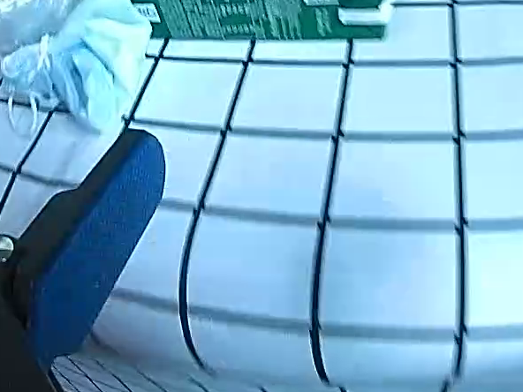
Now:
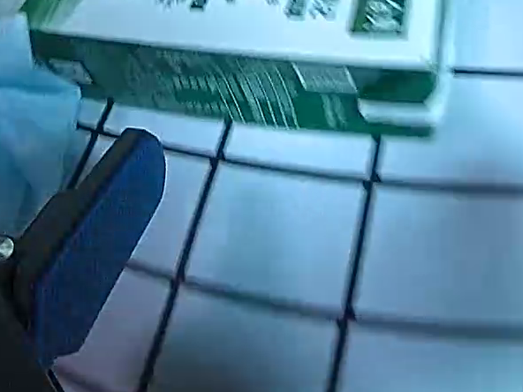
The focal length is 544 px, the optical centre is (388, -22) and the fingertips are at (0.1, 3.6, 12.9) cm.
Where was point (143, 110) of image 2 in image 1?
[194, 41]
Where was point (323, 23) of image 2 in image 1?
out of view
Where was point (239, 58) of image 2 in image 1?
out of view
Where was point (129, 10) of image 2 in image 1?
out of view
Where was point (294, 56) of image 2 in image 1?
out of view
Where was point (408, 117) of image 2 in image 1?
[369, 18]
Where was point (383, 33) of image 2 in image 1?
out of view
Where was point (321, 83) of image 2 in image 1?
out of view
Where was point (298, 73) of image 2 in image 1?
out of view
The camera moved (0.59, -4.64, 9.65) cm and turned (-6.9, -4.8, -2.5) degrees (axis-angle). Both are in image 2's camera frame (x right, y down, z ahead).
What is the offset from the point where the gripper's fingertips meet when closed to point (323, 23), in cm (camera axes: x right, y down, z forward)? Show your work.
Same point in image 1: out of view, so can't triangulate
Depth by eye ≈ 13.2 cm
Right of the camera = (x - centre x) × depth / focal length = (323 - 388) × 13.2 / 544 = -1.6 cm
Down from the camera = (y - centre y) × depth / focal length = (23 - (-22)) × 13.2 / 544 = 1.1 cm
Offset = (right, down, depth) - fingertips = (-1.6, 1.1, 13.2) - (0.1, 3.6, 12.9) = (-1.7, -2.5, 0.3) cm
Between the fingers? no
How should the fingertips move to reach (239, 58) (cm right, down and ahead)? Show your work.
Same point in image 1: out of view, so can't triangulate
Depth by eye ≈ 13.0 cm
Right of the camera ≈ -3.7 cm
Down from the camera ≈ 2.0 cm
Offset = (right, down, depth) - fingertips = (-3.7, 2.0, 13.0) - (0.1, 3.6, 12.9) = (-3.8, -1.6, 0.1) cm
Between the fingers? maybe
